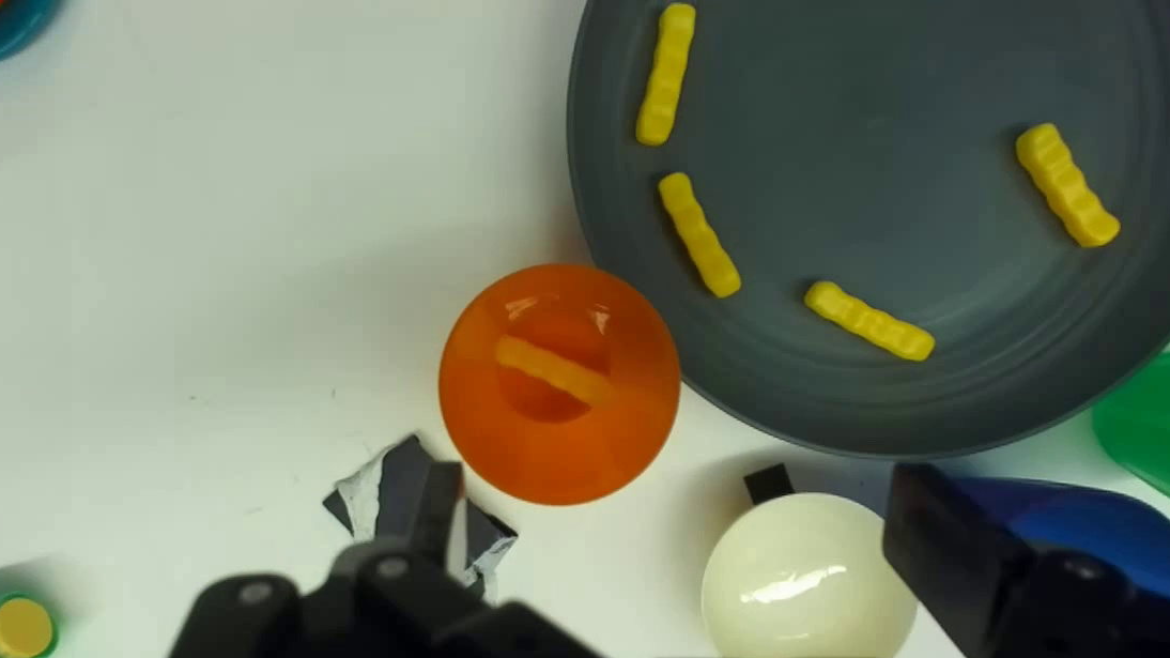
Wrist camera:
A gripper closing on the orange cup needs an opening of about 7.7 cm.
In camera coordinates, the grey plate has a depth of 31.5 cm.
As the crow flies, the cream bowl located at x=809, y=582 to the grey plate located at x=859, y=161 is 17.2 cm.
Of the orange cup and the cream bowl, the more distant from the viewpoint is the cream bowl.
